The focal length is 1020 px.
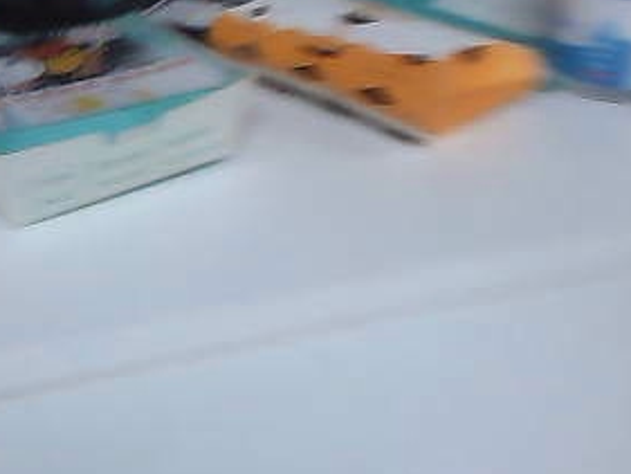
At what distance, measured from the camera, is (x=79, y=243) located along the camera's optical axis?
0.404 m

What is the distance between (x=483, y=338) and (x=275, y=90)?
17.9 cm

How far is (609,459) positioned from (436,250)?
16.0cm

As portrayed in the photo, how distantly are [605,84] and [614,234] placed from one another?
118 millimetres

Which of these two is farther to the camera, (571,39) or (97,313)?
(571,39)

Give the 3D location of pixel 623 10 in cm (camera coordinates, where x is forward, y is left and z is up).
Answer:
(49.2, -14.6, 10.9)

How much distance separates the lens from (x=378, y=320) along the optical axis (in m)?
0.403

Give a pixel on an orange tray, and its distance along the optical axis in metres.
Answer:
(380, 55), 0.465 metres

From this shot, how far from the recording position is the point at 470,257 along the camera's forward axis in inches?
15.98

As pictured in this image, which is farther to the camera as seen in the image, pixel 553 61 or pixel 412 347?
pixel 553 61

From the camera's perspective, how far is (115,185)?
426 mm

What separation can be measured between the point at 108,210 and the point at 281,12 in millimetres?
149

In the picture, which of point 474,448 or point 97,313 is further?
point 474,448

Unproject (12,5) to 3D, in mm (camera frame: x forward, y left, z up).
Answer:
(550, 169, 129)

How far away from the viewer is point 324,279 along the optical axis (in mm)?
391

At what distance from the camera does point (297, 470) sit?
1.413 ft

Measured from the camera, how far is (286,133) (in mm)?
488

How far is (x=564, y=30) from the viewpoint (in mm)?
511
